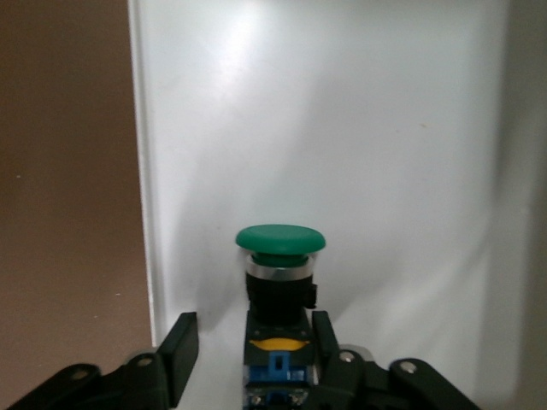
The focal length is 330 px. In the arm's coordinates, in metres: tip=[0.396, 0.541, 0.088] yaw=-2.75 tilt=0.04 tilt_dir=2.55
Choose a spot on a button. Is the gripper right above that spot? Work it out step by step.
Button: pixel (277, 282)
Going straight down, the gripper lands at: (253, 326)
Gap right in the picture ≈ 0.012 m
Gap up in the picture ≈ 0.031 m
Picture right, in the arm's axes = (cos(yaw), sin(yaw)) = (cos(-2.75), sin(-2.75)) = (-0.924, -0.382)
Picture up, in the arm's axes = (-sin(yaw), cos(yaw)) = (0.382, -0.924)
Move = gap right × picture right + gap up × picture up = 0.012 × (-0.924, -0.382) + 0.031 × (0.382, -0.924) = (0.001, -0.033) m
Goal = tip + move = (0.396, 0.541) + (0.001, -0.033) = (0.397, 0.508) m
Distance to move = √(0.001² + (-0.033)²) = 0.033 m
Lined up (within 0.02 m)? 0.033 ≥ 0.02, so no
